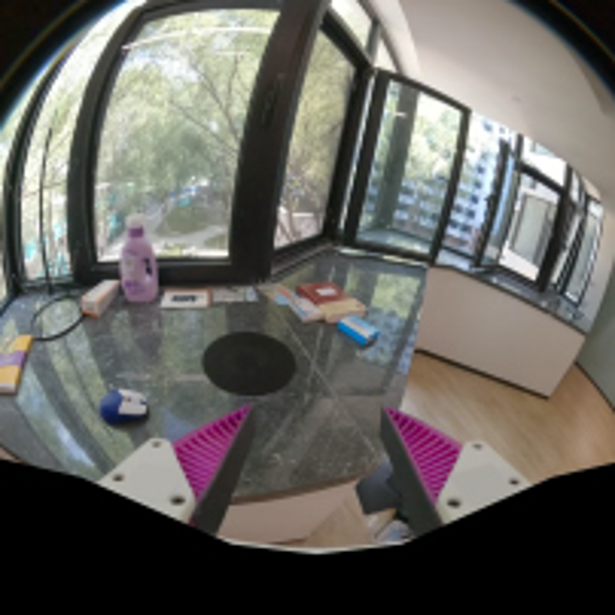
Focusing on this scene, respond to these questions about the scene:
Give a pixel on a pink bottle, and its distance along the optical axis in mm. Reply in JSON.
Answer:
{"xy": [138, 263], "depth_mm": 665}

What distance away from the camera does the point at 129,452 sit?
324 mm

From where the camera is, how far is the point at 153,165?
66.3 centimetres

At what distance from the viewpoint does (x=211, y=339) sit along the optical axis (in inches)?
25.31

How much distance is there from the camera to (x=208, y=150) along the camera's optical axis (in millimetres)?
703

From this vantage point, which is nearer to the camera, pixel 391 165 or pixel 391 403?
pixel 391 403

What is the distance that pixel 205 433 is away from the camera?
112 millimetres

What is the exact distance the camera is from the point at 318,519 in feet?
2.170

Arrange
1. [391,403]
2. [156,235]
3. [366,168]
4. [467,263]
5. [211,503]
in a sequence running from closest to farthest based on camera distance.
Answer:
[211,503] → [391,403] → [156,235] → [366,168] → [467,263]

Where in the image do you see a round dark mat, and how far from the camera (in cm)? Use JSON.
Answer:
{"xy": [251, 363], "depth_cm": 59.5}

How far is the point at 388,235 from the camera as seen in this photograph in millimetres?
1540

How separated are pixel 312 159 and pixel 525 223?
7.507 feet

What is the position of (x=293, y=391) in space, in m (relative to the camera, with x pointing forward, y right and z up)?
(0.541, -0.030, -0.175)

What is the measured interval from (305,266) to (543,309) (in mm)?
2023

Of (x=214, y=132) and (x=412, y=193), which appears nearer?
(x=214, y=132)

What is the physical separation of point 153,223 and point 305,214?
2.322ft

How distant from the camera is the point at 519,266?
205.8cm

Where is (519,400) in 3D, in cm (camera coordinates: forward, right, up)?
(177.4, 197.8, -86.5)

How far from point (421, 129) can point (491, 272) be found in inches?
57.55

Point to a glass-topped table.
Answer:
(159, 385)
